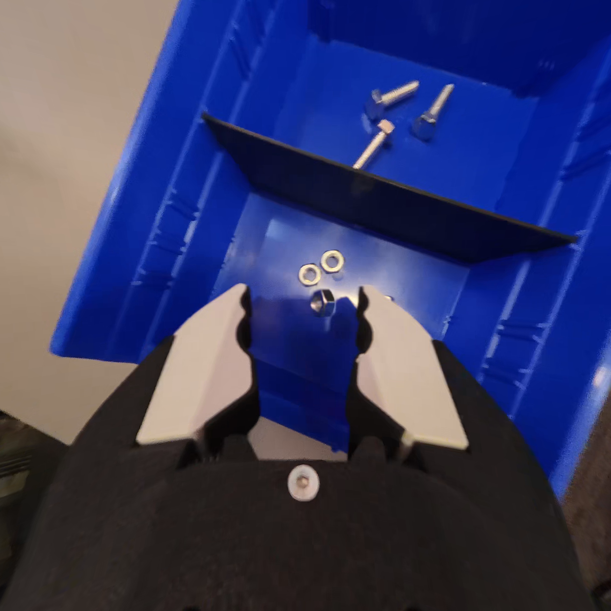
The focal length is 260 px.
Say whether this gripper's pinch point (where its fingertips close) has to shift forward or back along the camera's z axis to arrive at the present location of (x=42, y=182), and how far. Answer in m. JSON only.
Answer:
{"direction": "forward", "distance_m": 0.086}

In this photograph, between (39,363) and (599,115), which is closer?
(599,115)

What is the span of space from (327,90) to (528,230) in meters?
0.183

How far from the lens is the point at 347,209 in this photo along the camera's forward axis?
180 millimetres

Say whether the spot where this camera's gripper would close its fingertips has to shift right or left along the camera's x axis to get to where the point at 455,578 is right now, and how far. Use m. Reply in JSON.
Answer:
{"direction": "right", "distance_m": 0.023}

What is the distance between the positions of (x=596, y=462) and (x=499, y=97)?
4.138ft

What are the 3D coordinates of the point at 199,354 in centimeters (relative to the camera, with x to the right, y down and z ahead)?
(-3.4, 1.6, 8.3)

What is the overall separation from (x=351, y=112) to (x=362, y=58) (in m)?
0.044

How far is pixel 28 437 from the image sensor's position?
1.038 feet

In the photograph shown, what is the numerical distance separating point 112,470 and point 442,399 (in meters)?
0.080

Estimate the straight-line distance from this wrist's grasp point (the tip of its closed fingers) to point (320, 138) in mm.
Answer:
140

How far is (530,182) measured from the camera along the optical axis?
0.547 ft

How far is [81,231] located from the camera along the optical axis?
22.6 cm

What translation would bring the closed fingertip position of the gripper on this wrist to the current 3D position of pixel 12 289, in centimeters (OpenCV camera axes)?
(-26.3, -0.5, 8.6)

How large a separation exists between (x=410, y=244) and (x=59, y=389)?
321mm

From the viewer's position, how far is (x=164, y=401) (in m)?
0.068

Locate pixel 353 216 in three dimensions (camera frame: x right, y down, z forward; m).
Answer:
(0.035, -0.066, 0.190)

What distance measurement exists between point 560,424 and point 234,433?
12.3 cm

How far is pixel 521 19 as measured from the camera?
0.156 m

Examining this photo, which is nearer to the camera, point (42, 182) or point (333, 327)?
point (333, 327)

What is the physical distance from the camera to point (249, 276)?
0.210m

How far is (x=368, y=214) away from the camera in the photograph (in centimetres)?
17.5

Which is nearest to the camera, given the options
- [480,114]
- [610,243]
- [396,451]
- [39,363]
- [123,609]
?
[123,609]

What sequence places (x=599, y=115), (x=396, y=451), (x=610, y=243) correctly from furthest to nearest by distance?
(x=599, y=115)
(x=610, y=243)
(x=396, y=451)

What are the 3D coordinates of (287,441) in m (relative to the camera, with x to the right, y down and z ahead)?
(-0.014, 0.110, 0.207)

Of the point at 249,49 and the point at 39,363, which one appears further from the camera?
the point at 39,363

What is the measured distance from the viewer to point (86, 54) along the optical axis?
0.228 meters
